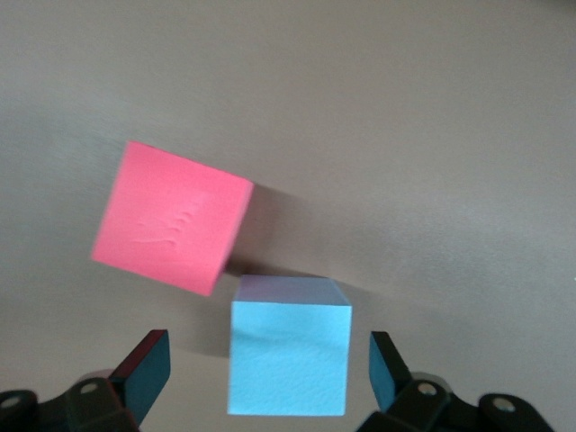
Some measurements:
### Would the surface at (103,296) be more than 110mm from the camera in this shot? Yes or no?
yes

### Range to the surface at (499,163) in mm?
238mm

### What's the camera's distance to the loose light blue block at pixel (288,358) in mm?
177mm

